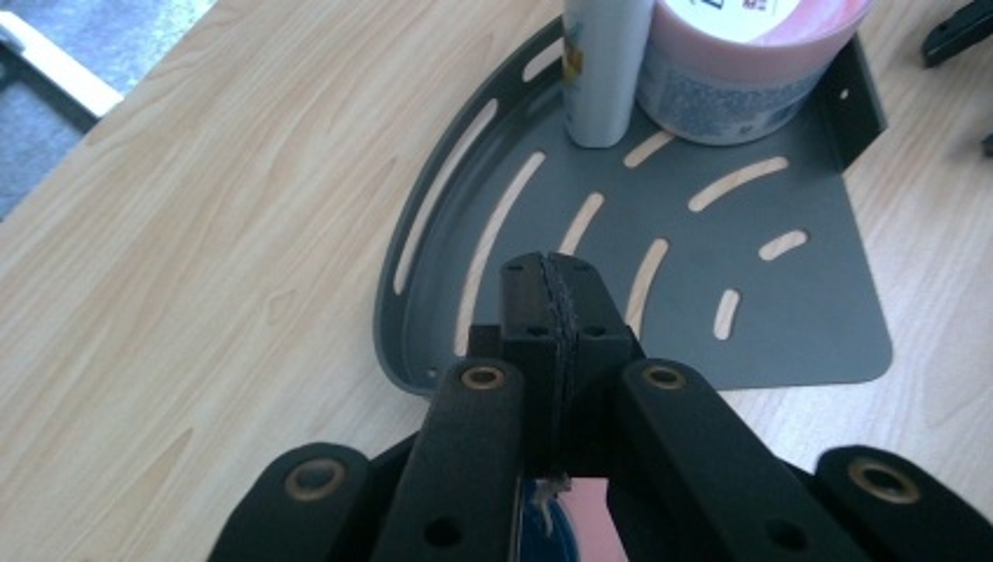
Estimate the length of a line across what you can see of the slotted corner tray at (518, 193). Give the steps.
True span ≈ 21.3 cm
Edge pixels: (404, 208), (849, 201)
Span in pixels = sqrt((849 - 404)^2 + (208 - 201)^2) = 445 px
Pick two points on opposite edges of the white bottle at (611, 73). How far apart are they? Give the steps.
True span ≈ 3.2 cm
Edge pixels: (565, 73), (638, 73)
Span in pixels = 638 - 565 = 73 px
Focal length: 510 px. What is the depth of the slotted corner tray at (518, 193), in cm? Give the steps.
Depth = focal length * true span / span in pixels = 510 * 21.3 / 445 = 24.4 cm
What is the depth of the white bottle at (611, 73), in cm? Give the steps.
Depth = focal length * true span / span in pixels = 510 * 3.2 / 73 = 22.4 cm
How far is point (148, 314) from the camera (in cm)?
27.7
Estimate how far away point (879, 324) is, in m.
0.23
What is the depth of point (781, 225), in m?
0.25
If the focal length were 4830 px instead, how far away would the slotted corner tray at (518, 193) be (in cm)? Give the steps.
Depth = focal length * true span / span in pixels = 4830 * 21.3 / 445 = 231.2 cm
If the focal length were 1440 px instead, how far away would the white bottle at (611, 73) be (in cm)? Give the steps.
Depth = focal length * true span / span in pixels = 1440 * 3.2 / 73 = 63.1 cm
